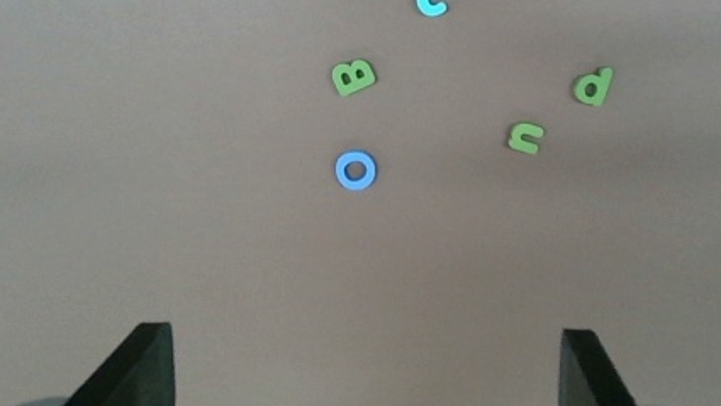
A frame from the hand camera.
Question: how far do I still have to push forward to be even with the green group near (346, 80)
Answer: 38.0 centimeters from the fingertips.

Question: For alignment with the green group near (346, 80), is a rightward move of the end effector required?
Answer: No.

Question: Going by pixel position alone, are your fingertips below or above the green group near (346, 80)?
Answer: The fingertips appear below the green group near (346, 80) in the image.

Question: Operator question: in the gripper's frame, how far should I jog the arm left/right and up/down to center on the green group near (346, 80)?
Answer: It's 4.1 centimeters left and 5.5 centimeters up in the gripper's frame.

